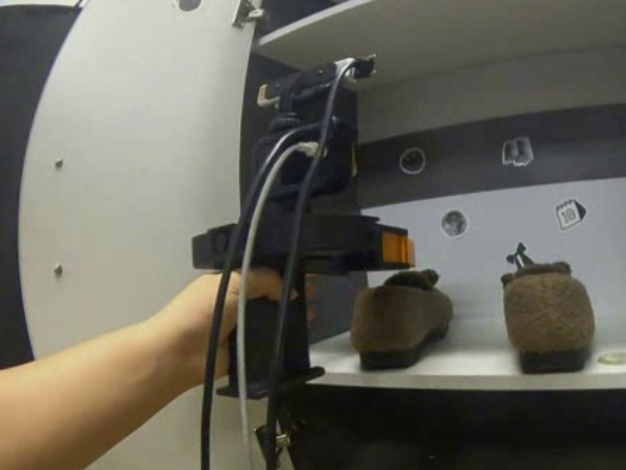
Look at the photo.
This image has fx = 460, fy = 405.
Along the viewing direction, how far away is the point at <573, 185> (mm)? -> 518
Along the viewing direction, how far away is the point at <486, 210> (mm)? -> 596
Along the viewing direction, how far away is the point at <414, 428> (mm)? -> 616
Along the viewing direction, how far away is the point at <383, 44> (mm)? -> 564
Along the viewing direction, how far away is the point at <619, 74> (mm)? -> 478
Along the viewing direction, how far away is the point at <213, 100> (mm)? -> 490
